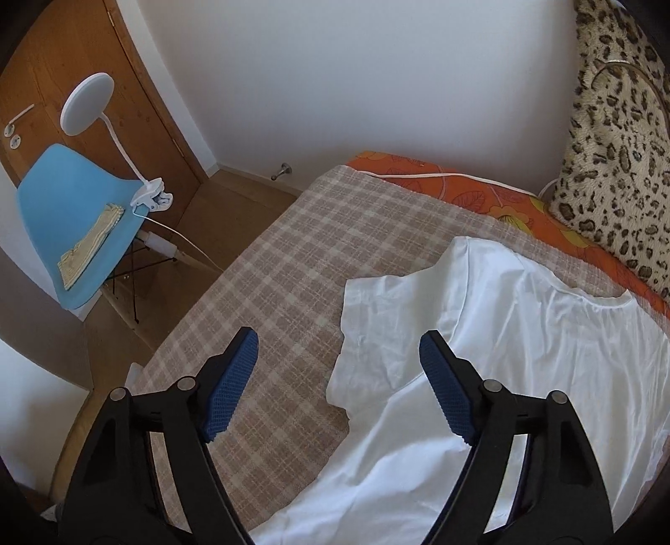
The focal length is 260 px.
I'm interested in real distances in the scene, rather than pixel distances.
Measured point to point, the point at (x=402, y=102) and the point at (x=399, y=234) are 28.6 cm apart.
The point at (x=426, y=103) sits 37.1 cm from the camera.
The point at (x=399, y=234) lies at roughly 30.7 cm from the camera.
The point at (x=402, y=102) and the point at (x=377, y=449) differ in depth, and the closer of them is the point at (x=377, y=449).
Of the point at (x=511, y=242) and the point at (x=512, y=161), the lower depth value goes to the point at (x=511, y=242).
